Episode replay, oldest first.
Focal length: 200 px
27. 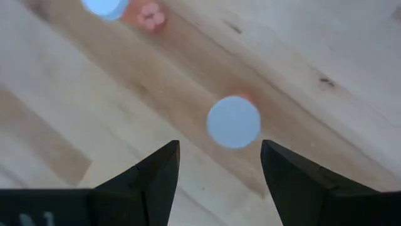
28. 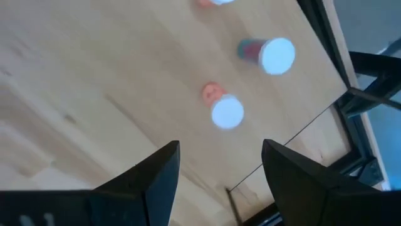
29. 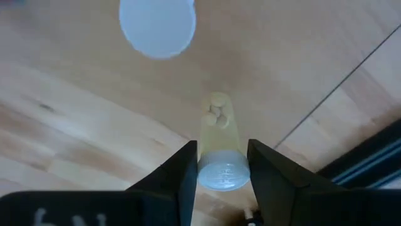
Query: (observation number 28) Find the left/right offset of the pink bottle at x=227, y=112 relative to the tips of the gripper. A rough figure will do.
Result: Centering the tool tip on the pink bottle at x=227, y=112 calls for a sideways translation of 1 cm right.
